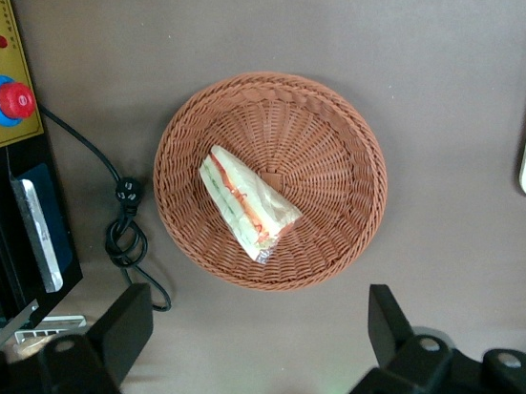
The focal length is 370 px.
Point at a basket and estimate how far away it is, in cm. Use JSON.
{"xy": [336, 147], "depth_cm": 49.1}
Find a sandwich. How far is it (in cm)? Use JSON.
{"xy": [245, 202], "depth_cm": 43.4}
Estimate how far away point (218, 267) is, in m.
0.513
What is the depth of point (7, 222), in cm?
42.7
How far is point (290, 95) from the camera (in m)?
0.457
